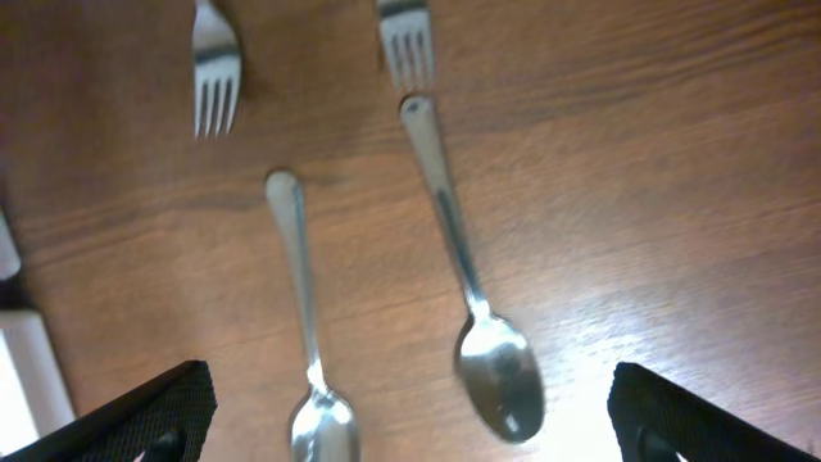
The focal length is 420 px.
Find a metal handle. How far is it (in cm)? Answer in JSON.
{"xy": [417, 111], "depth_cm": 22.3}
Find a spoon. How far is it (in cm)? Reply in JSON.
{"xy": [497, 367], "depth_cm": 22.7}
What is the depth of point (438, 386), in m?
0.240
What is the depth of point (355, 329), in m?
0.238
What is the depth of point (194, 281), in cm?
23.8
